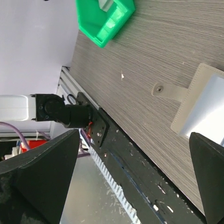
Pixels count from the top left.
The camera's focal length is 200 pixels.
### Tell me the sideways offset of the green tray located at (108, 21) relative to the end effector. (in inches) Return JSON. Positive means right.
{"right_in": -2.2}

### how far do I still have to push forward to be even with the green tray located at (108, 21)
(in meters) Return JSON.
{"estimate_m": 0.329}

